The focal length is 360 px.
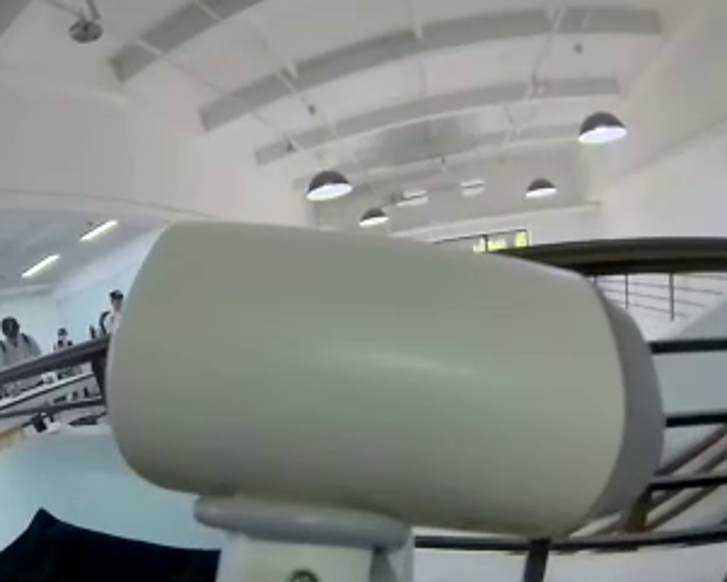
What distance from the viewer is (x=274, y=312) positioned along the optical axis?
6.7 cm

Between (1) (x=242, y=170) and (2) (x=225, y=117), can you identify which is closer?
(2) (x=225, y=117)

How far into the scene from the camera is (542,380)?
7.1 centimetres

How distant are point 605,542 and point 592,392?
3.767 ft

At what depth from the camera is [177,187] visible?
4.264 m

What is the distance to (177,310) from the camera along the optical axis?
0.065m

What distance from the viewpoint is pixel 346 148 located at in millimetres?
6586

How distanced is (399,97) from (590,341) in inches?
243.03

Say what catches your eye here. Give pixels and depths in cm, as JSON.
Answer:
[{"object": "cream hair dryer", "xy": [375, 380], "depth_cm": 6.6}]

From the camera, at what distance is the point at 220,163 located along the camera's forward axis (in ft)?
17.373

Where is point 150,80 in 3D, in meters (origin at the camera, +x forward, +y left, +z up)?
(3.599, 2.151, 2.475)

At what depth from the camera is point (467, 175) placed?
23.781ft

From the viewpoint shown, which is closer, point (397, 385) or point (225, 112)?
point (397, 385)

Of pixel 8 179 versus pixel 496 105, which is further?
pixel 496 105

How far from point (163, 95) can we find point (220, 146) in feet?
4.774

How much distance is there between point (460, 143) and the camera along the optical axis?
671.0 centimetres

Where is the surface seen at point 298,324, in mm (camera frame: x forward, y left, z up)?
(67, 12, -6)

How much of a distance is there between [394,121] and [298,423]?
20.657 feet
